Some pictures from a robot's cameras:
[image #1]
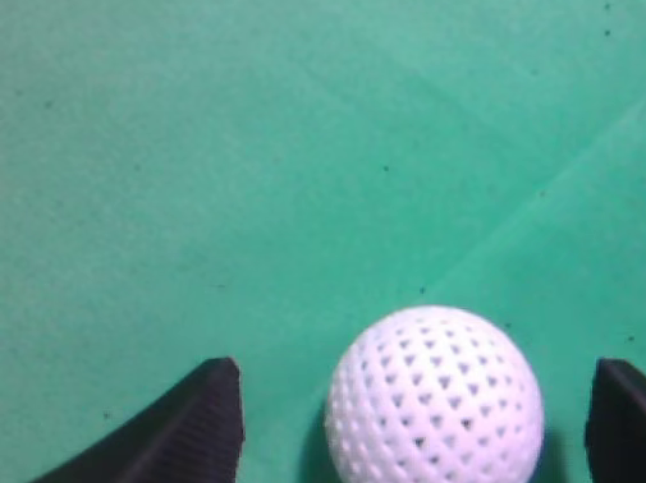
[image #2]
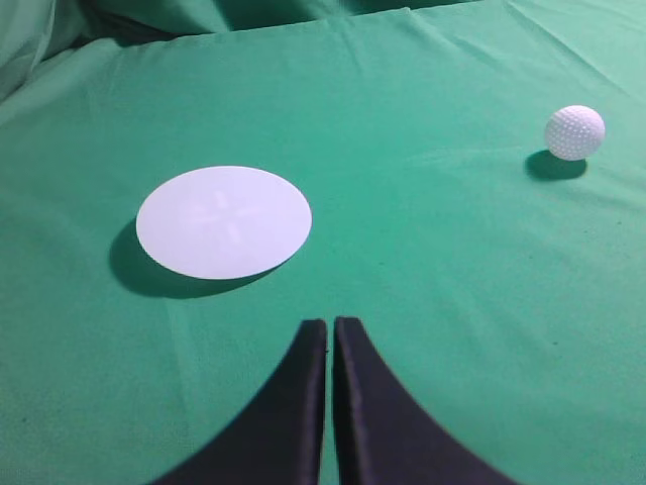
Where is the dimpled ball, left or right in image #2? right
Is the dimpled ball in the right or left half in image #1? right
